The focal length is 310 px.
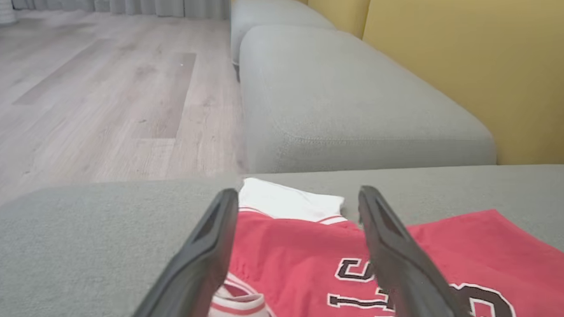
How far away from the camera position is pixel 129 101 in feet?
4.923

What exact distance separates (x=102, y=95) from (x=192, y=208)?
1.432 meters

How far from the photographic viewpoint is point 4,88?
4.978 ft

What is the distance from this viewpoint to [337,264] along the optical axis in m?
0.294

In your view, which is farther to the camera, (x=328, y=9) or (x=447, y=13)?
(x=328, y=9)

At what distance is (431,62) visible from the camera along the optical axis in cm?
104.2

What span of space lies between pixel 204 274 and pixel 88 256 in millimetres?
292

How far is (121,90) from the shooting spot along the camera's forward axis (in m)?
1.596

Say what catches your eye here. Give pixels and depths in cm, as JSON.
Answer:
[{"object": "garment", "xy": [525, 283], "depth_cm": 25.7}, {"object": "yellow backrest", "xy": [525, 54], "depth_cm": 69.9}]

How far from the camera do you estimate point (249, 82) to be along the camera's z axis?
40.79 inches

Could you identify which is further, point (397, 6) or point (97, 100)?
point (97, 100)

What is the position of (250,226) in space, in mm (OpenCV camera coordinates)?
(-30, 66, 300)

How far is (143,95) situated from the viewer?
1.580m

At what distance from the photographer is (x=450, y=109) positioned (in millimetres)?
785

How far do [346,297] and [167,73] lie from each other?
186.8cm

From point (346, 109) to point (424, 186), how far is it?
0.304 meters

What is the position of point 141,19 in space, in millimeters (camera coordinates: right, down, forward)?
(-1401, -1386, 3173)

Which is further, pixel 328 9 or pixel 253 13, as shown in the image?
pixel 328 9
